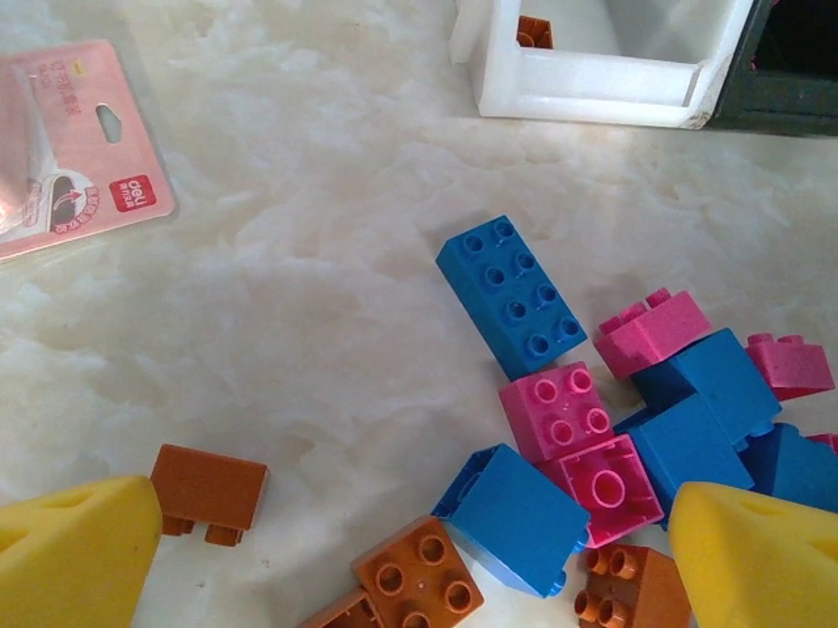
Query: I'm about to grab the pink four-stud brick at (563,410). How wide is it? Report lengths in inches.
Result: ~1.4 in
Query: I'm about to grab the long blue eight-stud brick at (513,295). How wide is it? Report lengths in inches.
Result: ~1.4 in
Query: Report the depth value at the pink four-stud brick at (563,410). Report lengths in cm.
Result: ~19.6 cm
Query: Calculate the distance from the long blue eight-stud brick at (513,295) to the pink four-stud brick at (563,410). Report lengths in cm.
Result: ~4.9 cm
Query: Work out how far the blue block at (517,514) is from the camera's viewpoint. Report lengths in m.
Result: ~0.166 m
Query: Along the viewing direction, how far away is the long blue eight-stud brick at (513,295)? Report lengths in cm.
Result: ~21.0 cm
